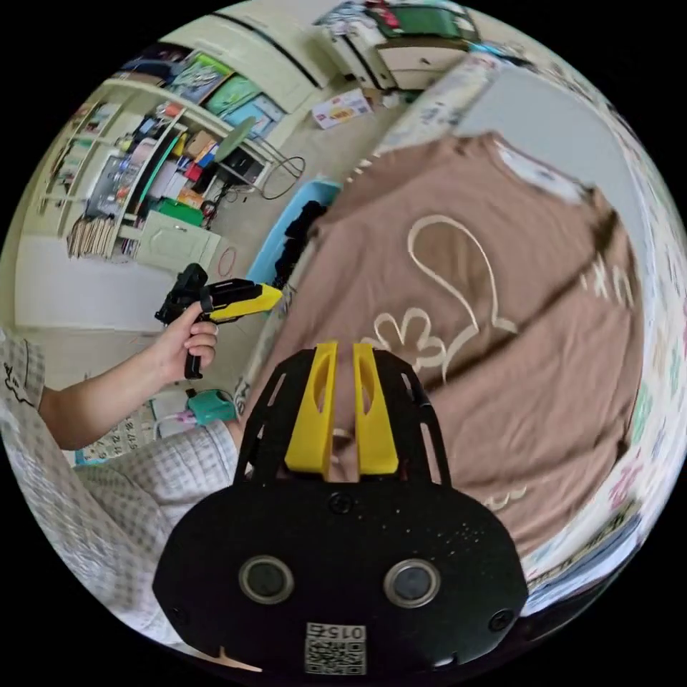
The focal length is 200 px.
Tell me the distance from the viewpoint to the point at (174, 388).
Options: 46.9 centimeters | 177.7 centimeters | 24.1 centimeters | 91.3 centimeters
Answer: 177.7 centimeters
